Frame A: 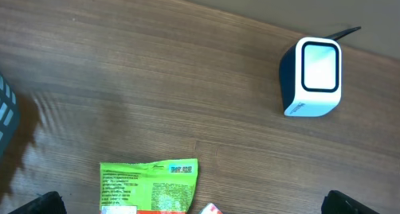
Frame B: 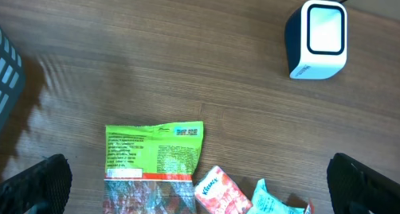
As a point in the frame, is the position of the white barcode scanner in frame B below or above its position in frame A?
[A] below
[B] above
B
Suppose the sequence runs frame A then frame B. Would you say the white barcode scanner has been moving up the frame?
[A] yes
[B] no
A
